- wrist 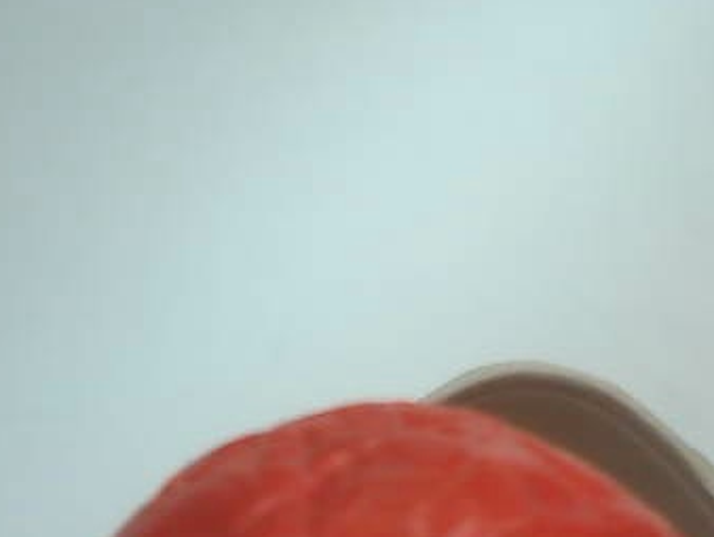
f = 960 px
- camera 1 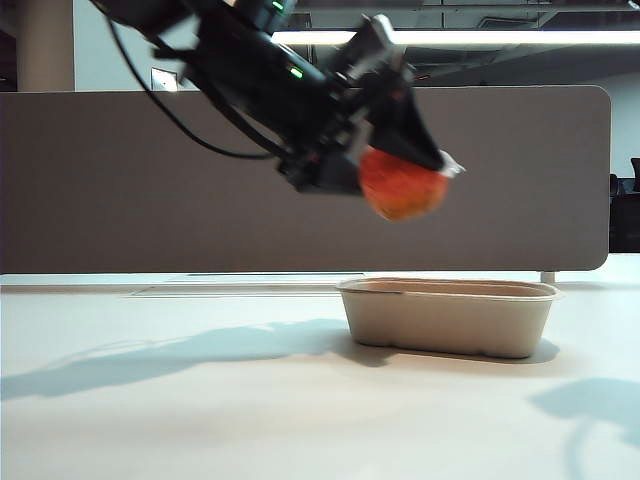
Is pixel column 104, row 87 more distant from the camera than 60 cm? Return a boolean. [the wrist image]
False

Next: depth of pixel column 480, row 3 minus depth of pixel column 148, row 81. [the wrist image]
About 5.3 cm

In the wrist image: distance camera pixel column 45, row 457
About 25.7 cm

